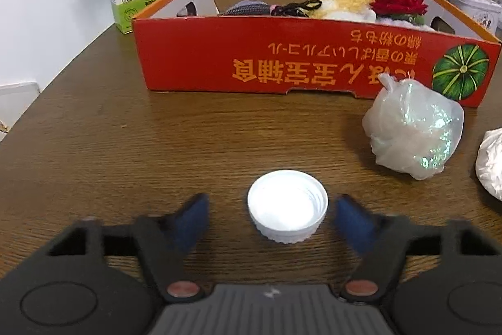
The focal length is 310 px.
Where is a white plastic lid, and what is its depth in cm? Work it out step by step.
Location: (287, 202)
Endpoints: (248, 206), (327, 206)
Size in the image = 327 - 248 = 79 px
Physical size ≈ 4.0 cm
Distance = focal length · physical size / size in the image = 310 · 4.0 / 79 = 15.7 cm
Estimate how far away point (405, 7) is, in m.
0.257
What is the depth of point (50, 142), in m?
0.208
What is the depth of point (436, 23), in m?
0.329
